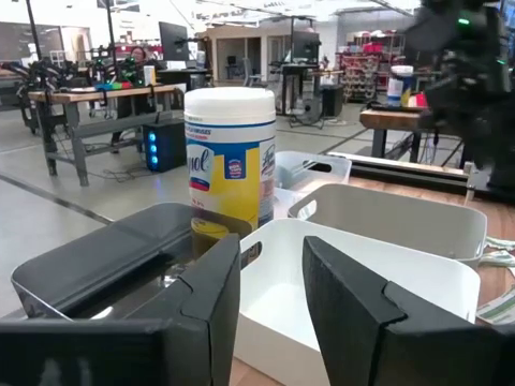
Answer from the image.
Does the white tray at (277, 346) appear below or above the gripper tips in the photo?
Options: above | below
below
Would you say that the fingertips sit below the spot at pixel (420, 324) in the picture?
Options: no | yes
no
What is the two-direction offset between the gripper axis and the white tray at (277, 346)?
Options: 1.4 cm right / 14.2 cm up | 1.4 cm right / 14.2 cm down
1.4 cm right / 14.2 cm down
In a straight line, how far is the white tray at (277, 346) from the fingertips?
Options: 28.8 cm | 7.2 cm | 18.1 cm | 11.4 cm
18.1 cm
